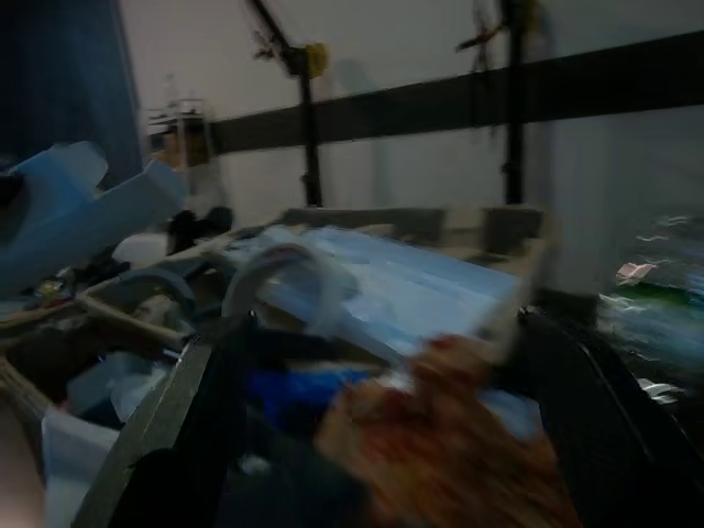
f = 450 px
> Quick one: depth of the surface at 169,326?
0.31 m.
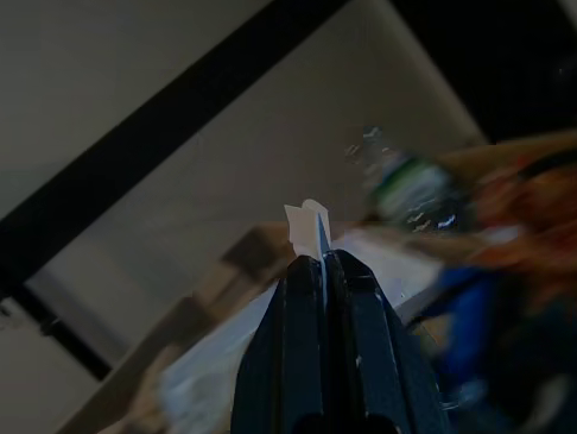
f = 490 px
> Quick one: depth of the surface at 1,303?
1.05 m.
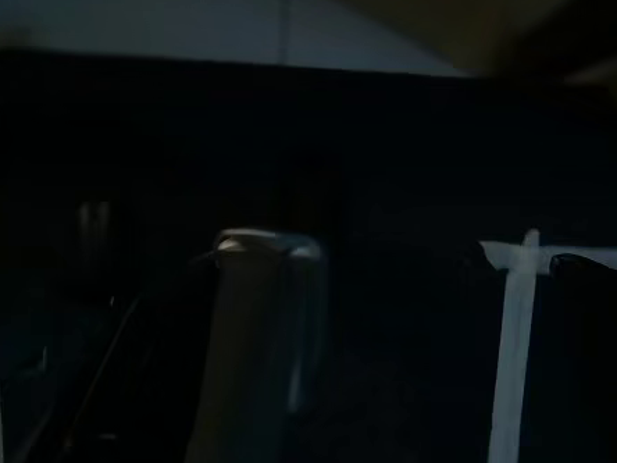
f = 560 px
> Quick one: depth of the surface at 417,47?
0.62 m.
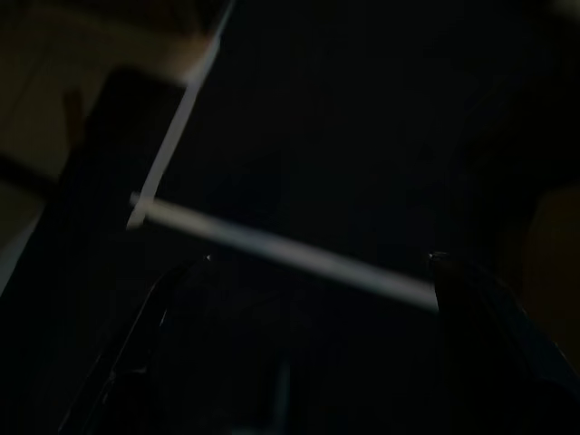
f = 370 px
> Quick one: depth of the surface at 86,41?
0.88 m.
